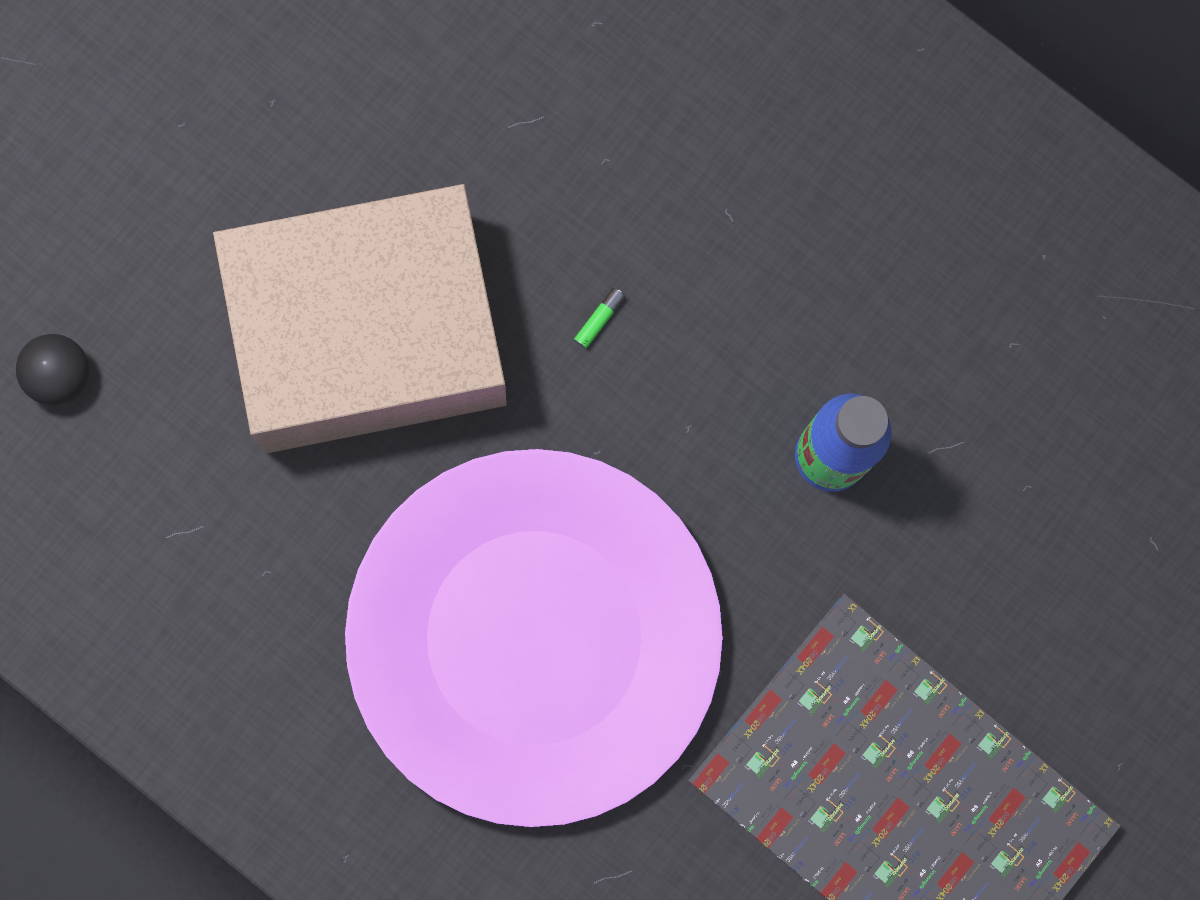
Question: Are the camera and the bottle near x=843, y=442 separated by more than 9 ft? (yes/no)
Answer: no

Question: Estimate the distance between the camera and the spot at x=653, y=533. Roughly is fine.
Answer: 5 ft

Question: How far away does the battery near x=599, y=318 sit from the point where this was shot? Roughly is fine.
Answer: 5 ft

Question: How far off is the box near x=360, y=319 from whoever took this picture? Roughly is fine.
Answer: 4 ft

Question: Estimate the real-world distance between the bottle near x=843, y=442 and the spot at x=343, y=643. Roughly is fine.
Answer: 1 ft

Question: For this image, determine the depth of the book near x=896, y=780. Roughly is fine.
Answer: 5 ft

